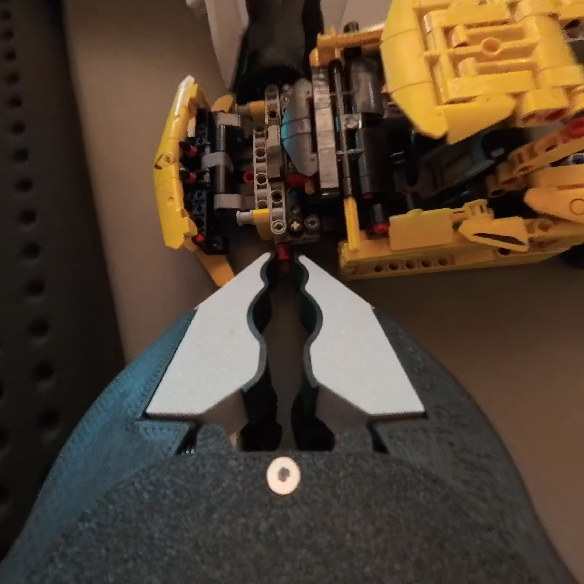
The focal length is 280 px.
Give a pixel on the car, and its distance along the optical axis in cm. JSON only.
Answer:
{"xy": [422, 98], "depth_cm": 9.0}

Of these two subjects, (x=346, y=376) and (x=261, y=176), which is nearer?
(x=346, y=376)

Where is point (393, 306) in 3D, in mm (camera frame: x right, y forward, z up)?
(53, 147, -7)

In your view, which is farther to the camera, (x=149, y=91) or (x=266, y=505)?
(x=149, y=91)

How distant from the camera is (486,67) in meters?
0.092

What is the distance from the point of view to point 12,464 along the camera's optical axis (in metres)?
0.119

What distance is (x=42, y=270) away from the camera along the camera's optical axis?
0.141 metres

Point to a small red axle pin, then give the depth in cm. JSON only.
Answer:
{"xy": [282, 252], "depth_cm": 13.9}

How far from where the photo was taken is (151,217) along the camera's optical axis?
167 mm

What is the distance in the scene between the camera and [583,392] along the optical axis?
132mm

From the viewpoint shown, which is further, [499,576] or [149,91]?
[149,91]

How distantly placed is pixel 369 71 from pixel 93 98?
193mm

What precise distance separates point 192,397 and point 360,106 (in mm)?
132

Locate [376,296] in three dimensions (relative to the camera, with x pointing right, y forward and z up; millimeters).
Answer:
(45, 148, -2)

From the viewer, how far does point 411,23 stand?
96 millimetres

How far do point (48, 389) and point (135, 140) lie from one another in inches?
6.16

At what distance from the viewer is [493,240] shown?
11.0 centimetres

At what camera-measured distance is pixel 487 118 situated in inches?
3.53
